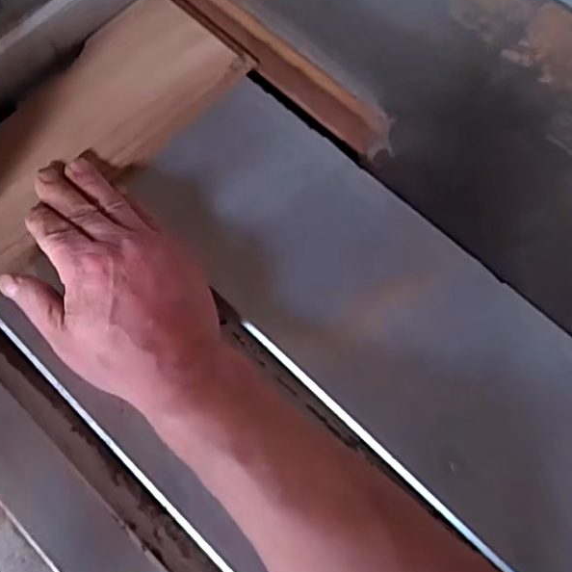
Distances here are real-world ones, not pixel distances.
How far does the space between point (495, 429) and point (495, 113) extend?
22.4 cm

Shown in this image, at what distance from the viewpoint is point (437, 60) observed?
18.18 inches

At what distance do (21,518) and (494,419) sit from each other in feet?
0.934

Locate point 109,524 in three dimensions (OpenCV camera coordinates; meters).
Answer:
(-0.102, 0.133, 0.342)

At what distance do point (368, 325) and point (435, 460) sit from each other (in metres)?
0.086

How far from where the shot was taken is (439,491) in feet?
1.248

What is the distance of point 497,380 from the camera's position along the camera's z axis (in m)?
0.405

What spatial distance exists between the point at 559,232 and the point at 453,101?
0.386 feet

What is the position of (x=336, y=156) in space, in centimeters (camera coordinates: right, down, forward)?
(3.4, -9.3, 42.7)

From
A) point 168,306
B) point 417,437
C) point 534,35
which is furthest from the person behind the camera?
point 534,35

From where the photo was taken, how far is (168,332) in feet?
1.050

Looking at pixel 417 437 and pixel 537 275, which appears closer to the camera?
pixel 417 437

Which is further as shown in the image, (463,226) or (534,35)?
(534,35)

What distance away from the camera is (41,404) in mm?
364

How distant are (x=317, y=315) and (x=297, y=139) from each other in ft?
0.415

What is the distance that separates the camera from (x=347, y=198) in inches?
16.49

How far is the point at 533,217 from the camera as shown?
447mm

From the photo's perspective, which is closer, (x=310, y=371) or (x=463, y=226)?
(x=310, y=371)

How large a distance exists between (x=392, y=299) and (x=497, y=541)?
0.145m

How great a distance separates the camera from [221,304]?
39.9 centimetres

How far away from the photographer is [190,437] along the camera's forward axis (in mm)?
296

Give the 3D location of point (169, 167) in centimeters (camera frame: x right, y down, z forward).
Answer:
(-8.1, -8.2, 39.3)

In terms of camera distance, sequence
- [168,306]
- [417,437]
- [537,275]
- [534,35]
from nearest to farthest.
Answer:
[168,306] < [417,437] < [537,275] < [534,35]
